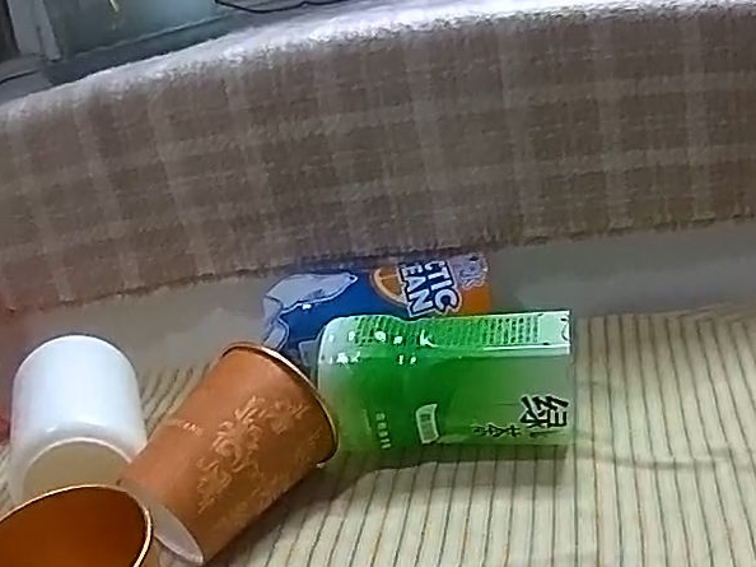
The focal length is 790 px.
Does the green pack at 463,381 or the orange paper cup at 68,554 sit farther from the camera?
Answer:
the green pack
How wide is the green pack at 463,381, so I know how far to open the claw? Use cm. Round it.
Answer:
about 6 cm
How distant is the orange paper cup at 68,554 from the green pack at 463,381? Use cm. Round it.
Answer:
about 18 cm
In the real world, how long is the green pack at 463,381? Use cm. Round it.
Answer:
about 11 cm
